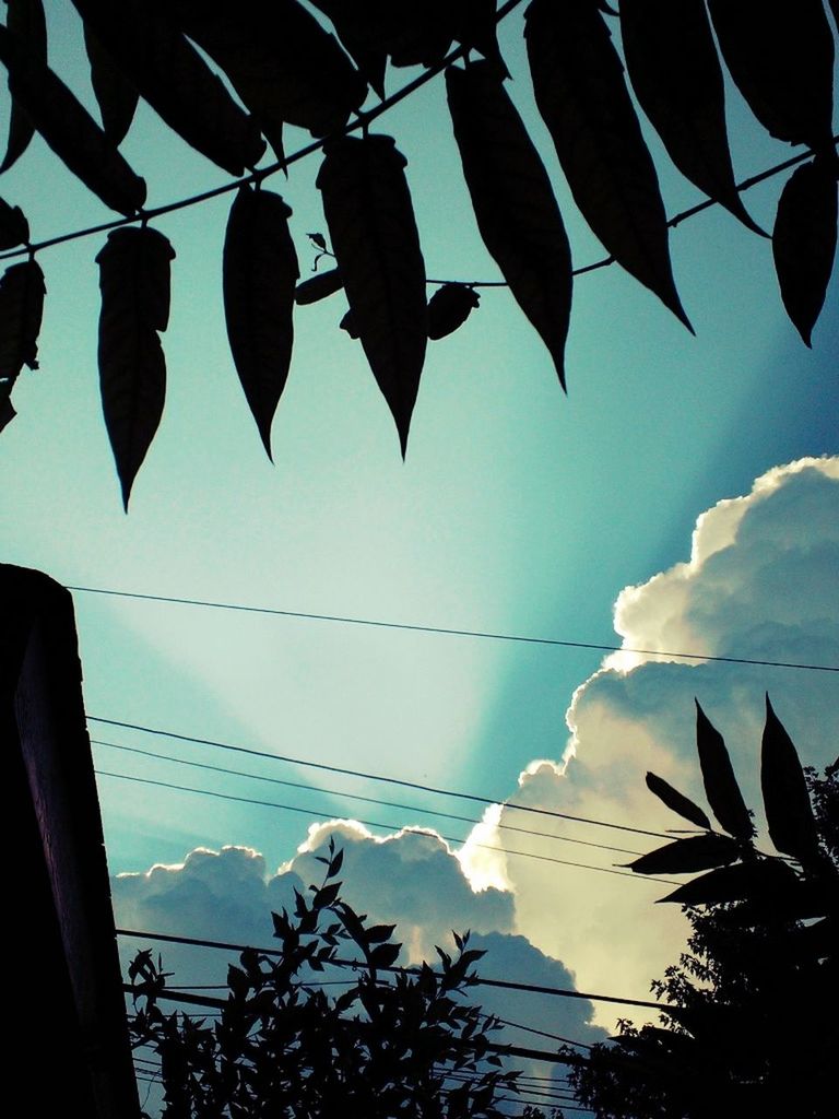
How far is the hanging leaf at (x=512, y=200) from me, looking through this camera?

Approximately 32.2 cm.

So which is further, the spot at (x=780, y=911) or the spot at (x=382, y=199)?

That's the spot at (x=780, y=911).

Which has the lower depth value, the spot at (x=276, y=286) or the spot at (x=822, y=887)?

Going with the spot at (x=276, y=286).

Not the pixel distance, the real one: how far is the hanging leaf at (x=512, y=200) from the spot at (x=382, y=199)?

Straight line: 4.8 cm.

